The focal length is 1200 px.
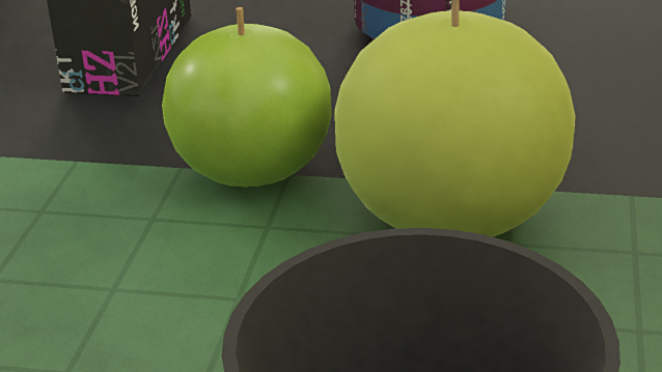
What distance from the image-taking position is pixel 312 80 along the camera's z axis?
17.19 inches

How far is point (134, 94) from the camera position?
0.531 meters

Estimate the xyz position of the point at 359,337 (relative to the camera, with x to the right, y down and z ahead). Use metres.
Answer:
(0.007, 0.037, 0.298)

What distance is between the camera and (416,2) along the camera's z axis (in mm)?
538

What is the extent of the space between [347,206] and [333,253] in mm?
158

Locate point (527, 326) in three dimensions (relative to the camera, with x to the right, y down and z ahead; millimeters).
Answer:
(47, 34, 286)

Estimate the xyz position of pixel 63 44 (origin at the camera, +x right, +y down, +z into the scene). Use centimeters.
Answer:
(-11.6, -6.2, 52.3)

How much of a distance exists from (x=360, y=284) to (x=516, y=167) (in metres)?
0.106

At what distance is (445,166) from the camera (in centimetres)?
37.8

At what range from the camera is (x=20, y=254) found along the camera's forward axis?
42.7 cm

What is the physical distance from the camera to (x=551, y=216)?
43.5 centimetres

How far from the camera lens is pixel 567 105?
0.395 meters

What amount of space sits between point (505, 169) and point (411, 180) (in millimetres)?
30

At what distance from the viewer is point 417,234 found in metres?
0.291

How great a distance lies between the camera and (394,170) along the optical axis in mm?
385
